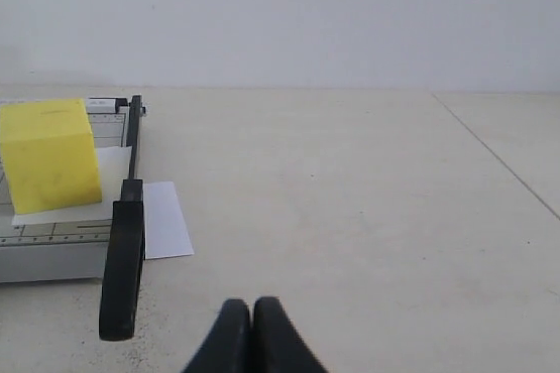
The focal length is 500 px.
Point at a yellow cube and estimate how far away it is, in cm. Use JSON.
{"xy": [47, 151], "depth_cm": 34.6}
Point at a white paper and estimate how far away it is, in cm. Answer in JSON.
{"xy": [112, 158], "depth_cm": 43.6}
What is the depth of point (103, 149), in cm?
44.9
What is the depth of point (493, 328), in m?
0.35
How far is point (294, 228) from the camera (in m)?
0.43
